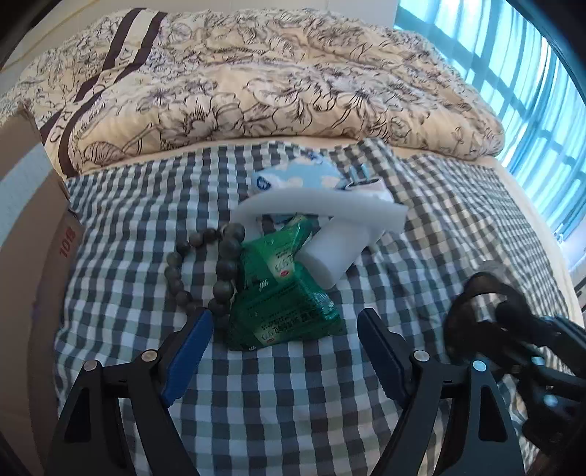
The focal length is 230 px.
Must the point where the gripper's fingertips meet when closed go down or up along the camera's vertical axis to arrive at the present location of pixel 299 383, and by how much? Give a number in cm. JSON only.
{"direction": "down", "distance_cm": 4.1}

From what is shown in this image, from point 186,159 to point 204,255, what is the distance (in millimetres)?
134

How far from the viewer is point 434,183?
0.231 m

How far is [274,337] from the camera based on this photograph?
124 millimetres

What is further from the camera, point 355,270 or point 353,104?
point 353,104

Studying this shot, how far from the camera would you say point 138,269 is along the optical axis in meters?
0.149

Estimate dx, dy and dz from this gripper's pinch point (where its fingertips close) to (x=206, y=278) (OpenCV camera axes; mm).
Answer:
(-55, -16, 22)

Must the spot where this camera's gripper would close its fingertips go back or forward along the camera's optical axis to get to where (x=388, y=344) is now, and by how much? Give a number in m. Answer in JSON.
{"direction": "back", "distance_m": 0.053}

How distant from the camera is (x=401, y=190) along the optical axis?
0.197 metres

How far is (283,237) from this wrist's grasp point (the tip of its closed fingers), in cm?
4.3

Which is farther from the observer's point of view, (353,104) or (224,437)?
(353,104)

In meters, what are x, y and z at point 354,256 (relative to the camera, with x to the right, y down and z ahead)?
(0.049, 0.004, 0.153)

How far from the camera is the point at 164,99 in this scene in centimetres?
21.5

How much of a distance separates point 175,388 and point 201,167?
0.698 feet

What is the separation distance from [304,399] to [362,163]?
0.229m

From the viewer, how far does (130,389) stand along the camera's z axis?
4.9 cm

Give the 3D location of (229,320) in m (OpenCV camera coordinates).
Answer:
(-0.031, 0.039, 0.122)

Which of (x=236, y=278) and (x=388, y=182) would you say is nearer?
(x=236, y=278)

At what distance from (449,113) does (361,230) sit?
34.1 cm

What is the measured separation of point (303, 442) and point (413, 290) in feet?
0.432

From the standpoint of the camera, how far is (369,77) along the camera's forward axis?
11.20 inches

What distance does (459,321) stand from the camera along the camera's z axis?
0.093 metres

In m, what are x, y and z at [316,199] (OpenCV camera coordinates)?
(0.022, -0.035, 0.149)

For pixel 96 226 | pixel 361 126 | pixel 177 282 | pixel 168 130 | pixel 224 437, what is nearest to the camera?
pixel 224 437

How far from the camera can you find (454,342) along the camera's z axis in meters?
0.094

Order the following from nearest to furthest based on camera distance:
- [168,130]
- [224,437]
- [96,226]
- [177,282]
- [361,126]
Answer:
[224,437], [177,282], [96,226], [168,130], [361,126]

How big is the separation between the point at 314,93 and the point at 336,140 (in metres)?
0.070
